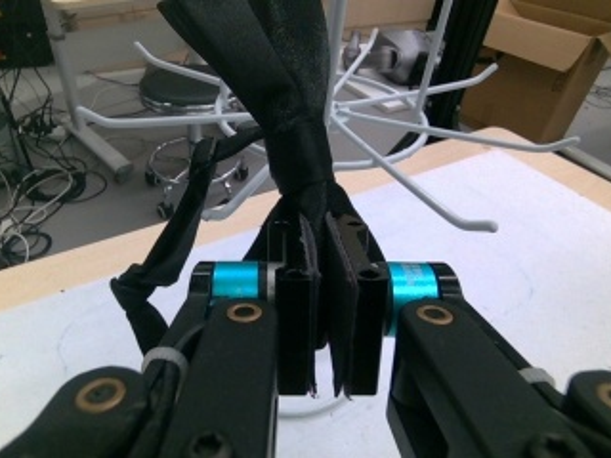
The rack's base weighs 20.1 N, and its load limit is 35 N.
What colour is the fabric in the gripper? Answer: Black
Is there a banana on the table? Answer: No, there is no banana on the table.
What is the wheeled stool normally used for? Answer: It is normally used for sitting on.
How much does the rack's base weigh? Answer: 20.1 N
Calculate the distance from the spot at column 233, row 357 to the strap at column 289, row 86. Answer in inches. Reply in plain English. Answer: In the real scene, the spot at column 233, row 357 and the strap at column 289, row 86 are separated by 3 in, point to point.
